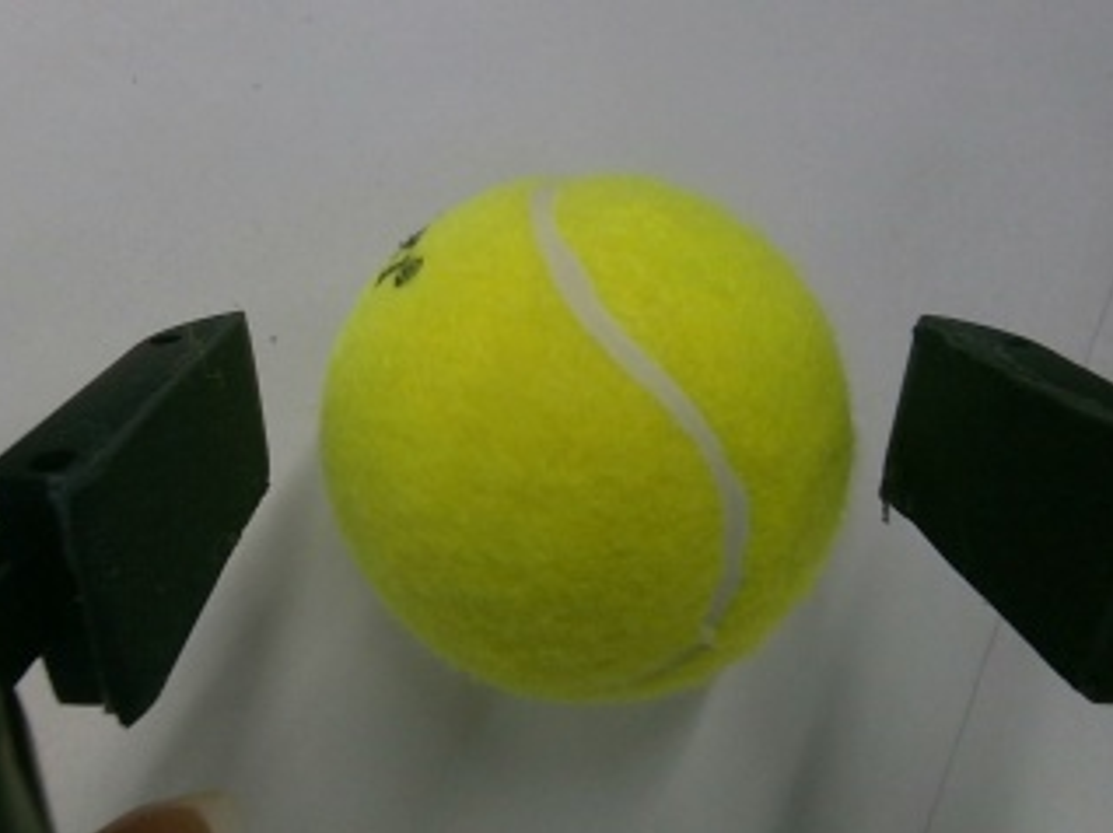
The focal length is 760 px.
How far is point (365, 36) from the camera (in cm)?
15.5
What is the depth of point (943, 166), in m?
0.17
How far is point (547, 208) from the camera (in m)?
0.08
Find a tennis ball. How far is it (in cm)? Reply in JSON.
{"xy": [586, 428], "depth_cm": 6.8}
